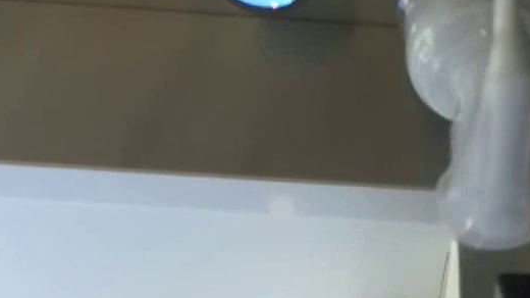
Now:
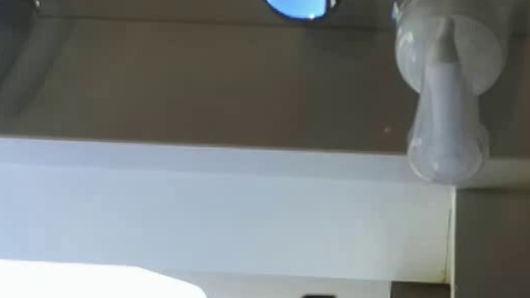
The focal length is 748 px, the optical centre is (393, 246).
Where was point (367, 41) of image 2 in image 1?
[344, 39]
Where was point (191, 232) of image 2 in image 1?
[115, 275]
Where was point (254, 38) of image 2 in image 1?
[199, 29]
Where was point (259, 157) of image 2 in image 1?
[206, 188]
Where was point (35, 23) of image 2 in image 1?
out of view
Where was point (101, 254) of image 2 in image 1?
out of view
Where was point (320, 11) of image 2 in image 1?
out of view
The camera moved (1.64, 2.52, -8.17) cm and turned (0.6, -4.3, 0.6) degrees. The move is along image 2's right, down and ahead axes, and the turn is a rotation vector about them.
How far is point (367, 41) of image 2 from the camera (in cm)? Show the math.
Same point in image 1: (344, 39)
Lens distortion: small
Without the rotation = (344, 39) rotated by (-0.6, 4.3, -0.6) degrees = (398, 48)
Parallax in x = 398 − 367 = 31 px
Pixels from centre = 398 − 393 = 5 px
Depth = (focal length × move right − pixels from centre × move ahead) ÷ parallax = (748 × 1.64 − 5 × (-8.17)) ÷ 31 = (1226.72 − (-40.85)) ÷ 31 = 1267.57 ÷ 31 = 40.9 cm
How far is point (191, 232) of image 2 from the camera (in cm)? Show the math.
Same point in image 1: (115, 275)
Lens distortion: small
Without the rotation = (115, 275) rotated by (-0.6, 4.3, -0.6) degrees = (178, 285)
Parallax in y = 285 − 232 = 53 px
Pixels from centre = 285 − 246 = 39 px
Depth = (focal length × move down − pixels from centre × move ahead) ÷ parallax = (748 × 2.52 − 39 × (-8.17)) ÷ 53 = (1884.96 − (-318.63)) ÷ 53 = 2203.59 ÷ 53 = 41.6 cm
